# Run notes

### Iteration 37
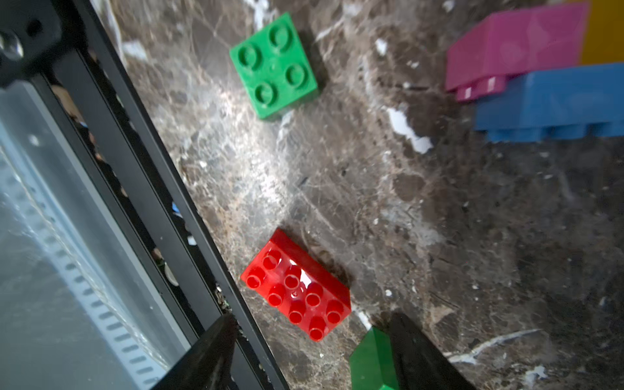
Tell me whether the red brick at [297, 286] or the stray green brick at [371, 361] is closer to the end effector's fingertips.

the red brick

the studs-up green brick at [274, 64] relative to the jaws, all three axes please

1.7 cm left, 9.5 cm up, 5.5 cm forward


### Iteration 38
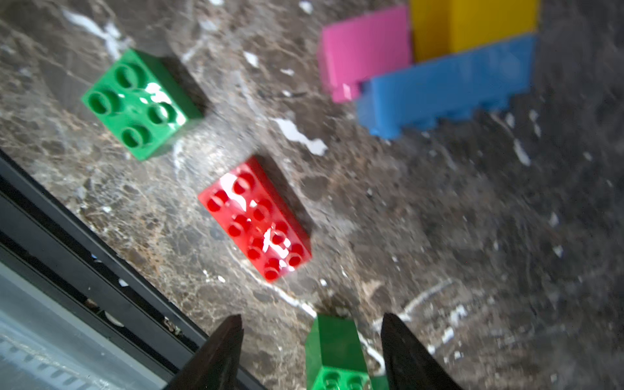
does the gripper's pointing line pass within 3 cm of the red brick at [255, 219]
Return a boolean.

false

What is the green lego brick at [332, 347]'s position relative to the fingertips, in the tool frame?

1.5 cm right, 5.9 cm down, 2.7 cm forward

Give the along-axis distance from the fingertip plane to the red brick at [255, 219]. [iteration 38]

3.5 cm

